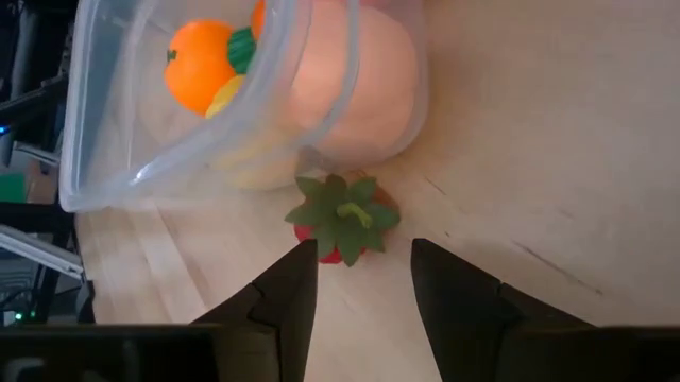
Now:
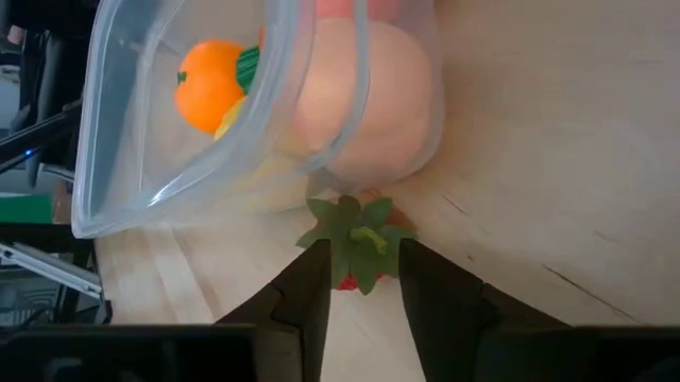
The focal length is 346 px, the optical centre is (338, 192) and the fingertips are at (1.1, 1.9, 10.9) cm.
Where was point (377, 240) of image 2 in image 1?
[361, 215]
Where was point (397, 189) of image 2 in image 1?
[381, 169]
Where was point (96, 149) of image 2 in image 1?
[83, 125]
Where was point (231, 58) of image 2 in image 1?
[222, 39]
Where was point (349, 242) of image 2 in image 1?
[335, 218]
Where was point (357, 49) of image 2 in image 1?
[349, 33]
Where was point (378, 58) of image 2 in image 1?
[368, 44]
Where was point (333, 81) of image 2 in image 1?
[325, 63]
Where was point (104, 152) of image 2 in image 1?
[89, 129]
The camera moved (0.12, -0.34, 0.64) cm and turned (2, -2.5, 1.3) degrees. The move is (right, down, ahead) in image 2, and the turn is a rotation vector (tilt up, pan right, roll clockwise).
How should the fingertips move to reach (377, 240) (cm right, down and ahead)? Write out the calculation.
Match in image 1: (361, 215)
Lens distortion: small, but the parallax is too slight for a reliable depth
Depth ≈ 11.6 cm
Right of the camera = (x - centre x) × depth / focal length = (377 - 338) × 11.6 / 346 = 1.3 cm
Down from the camera = (y - centre y) × depth / focal length = (240 - 192) × 11.6 / 346 = 1.6 cm
From the fingertips = (right, down, depth) - fingertips = (1.3, 1.6, 11.6) - (1.1, 1.9, 10.9) = (0.2, -0.3, 0.7) cm
Between the fingers? maybe
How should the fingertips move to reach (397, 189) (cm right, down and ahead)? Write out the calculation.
Match in image 1: (381, 169)
Lens distortion: small
Corrected for the turn = (381, 169) rotated by (-2, 2.5, -1.3) degrees = (396, 180)
Parallax in y = 180 - 189 = -9 px, too small to triangulate
Depth ≈ 14.2 cm
Right of the camera = (x - centre x) × depth / focal length = (397 - 338) × 14.2 / 346 = 2.4 cm
Down from the camera = (y - centre y) × depth / focal length = (189 - 192) × 14.2 / 346 = -0.1 cm
From the fingertips = (right, down, depth) - fingertips = (2.4, -0.1, 14.2) - (1.1, 1.9, 10.9) = (1.3, -2.0, 3.3) cm
Between the fingers? no
